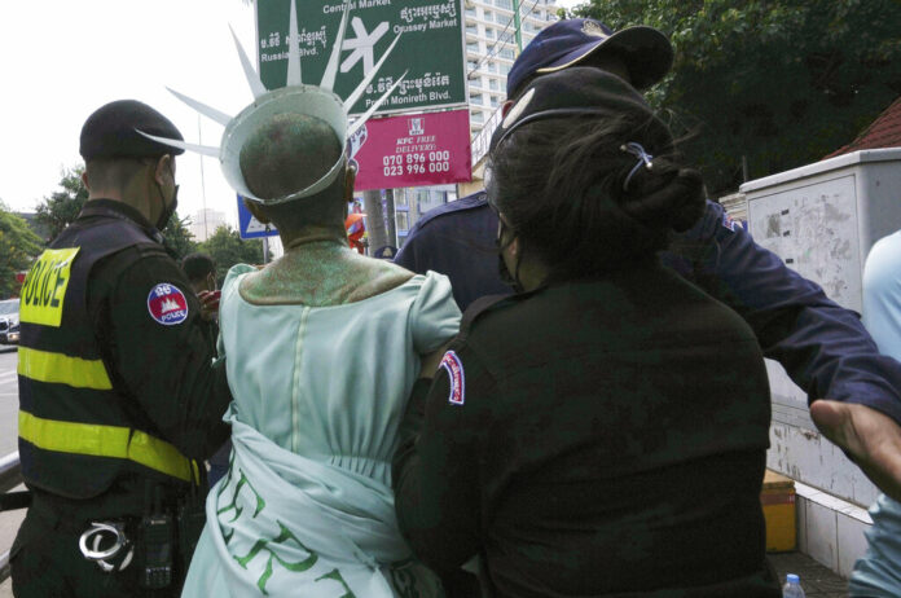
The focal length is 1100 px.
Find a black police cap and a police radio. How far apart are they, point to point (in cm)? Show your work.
Black police cap: at (124, 132), depth ≈ 251.5 cm
Police radio: at (157, 542), depth ≈ 232.1 cm
Difference in the image plane ≈ 90.0 cm
Depth difference = 251.5 - 232.1 = 19.4 cm
Distance = sqrt(difference in the image plane^2 + depth difference^2) = sqrt(90.0^2 + 19.4^2) = 92.1 cm
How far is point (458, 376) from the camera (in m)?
1.695
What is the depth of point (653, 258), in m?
1.741
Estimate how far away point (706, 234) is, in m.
2.113
